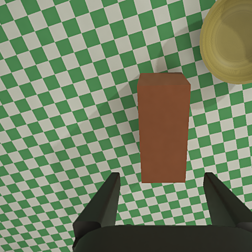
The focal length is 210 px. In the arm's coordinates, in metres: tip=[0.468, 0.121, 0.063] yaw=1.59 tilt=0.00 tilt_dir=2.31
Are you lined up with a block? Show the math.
Block: pixel (163, 126)
Spot straight below the gripper: (158, 140)
Offset right in the image ≈ 0.004 m
Offset up in the image ≈ 0.016 m
Image right, in the arm's axes = (cos(yaw), sin(yaw)) = (cos(1.59), sin(1.59)) = (-0.019, 1.000)
Image up, in the arm's axes = (-sin(yaw), cos(yaw)) = (-1.000, -0.019)
Move = offset right · image right + offset up · image up = 0.004 · (-0.019, 1.000) + 0.016 · (-1.000, -0.019) = (-0.016, 0.004) m
Goal = tip + move = (0.468, 0.121) + (-0.016, 0.004) = (0.452, 0.125) m
Distance to move = √((-0.016)² + 0.004²) = 0.016 m
Lined up (within 0.02 m)? 0.016 < 0.02, so yes
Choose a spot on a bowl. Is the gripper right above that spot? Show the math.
Bowl: pixel (247, 38)
Spot straight below the gripper: (158, 140)
Offset right in the image ≈ 0.094 m
Offset up in the image ≈ 0.090 m
Image right, in the arm's axes = (cos(yaw), sin(yaw)) = (cos(1.59), sin(1.59)) = (-0.019, 1.000)
Image up, in the arm's axes = (-sin(yaw), cos(yaw)) = (-1.000, -0.019)
Move = offset right · image right + offset up · image up = 0.094 · (-0.019, 1.000) + 0.090 · (-1.000, -0.019) = (-0.092, 0.092) m
Goal = tip + move = (0.468, 0.121) + (-0.092, 0.092) = (0.376, 0.213) m
Distance to move = √((-0.092)² + 0.092²) = 0.130 m
Lined up (within 0.02 m)? 0.130 ≥ 0.02, so no
